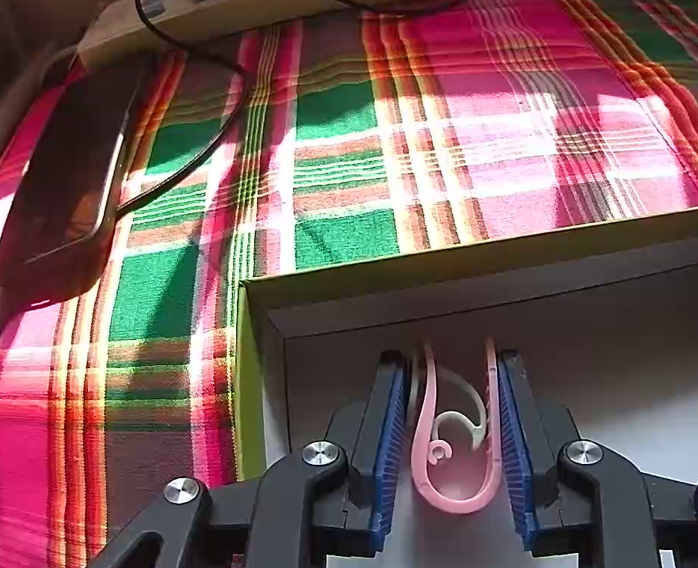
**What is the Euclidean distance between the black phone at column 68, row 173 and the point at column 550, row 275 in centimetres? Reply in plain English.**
From the black phone at column 68, row 173 to the point at column 550, row 275 it is 21.5 centimeters.

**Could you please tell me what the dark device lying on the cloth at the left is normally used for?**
It looks like a phone, which is normally used for calling, messaging and running apps.

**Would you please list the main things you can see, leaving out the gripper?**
Phone, black cable, open box, pink curved item, pale curved item, striped cloth.

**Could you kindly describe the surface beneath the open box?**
It is a surface covered with a brightly coloured striped and checked cloth, partly lit by sunlight.

